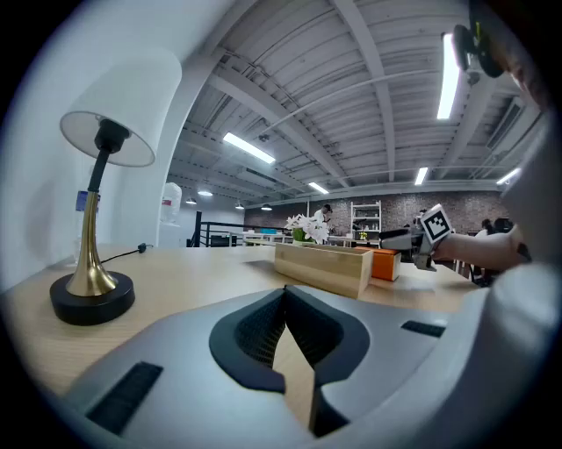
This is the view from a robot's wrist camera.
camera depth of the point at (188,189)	14 feet
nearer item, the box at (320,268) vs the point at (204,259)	the box at (320,268)
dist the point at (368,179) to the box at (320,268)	16 feet
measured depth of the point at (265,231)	12 feet
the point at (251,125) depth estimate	7 feet
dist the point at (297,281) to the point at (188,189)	18 feet
